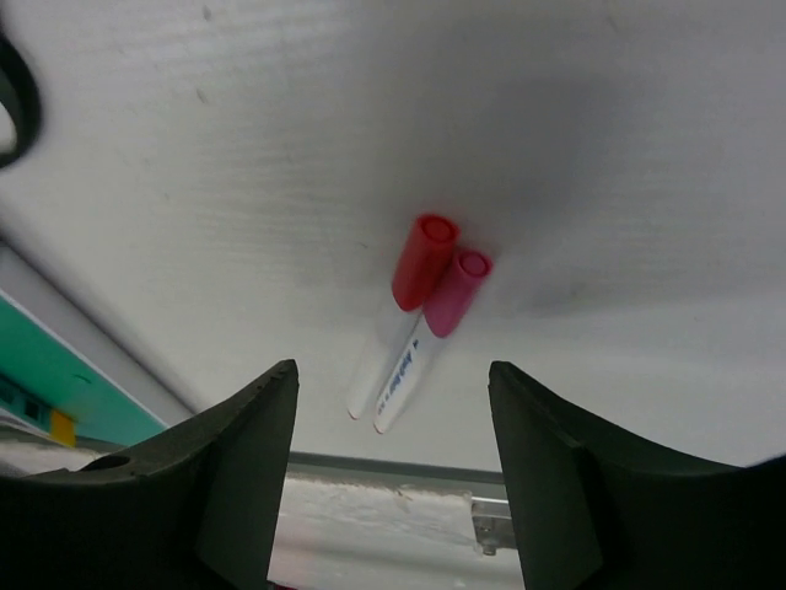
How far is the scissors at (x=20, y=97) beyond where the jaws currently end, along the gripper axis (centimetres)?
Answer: 3.3 centimeters.
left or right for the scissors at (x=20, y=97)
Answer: Left.
